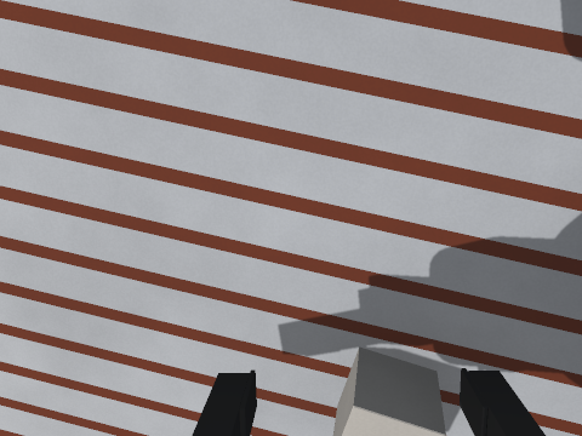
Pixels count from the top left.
- How far does the camera sit from the spot at pixel (348, 340), in centimeters?
= 16
- Which of the spot at pixel (118, 282) and the block at pixel (389, 399) is at the greater distance from the camera?
= spot at pixel (118, 282)
- Given 6.2 cm, is the spot at pixel (471, 355) nearer the camera than that?
= No
- How much distance separates the camera from the spot at pixel (286, 342), in centimeters?
= 17
- Depth estimate for the spot at pixel (349, 290), please. (in centimeters)
= 15
- Looking at this photo, what's the depth of the spot at pixel (268, 204), in centimeters?
= 15
- For this image, determine the depth of the spot at pixel (68, 116). (in centimeters)
= 15
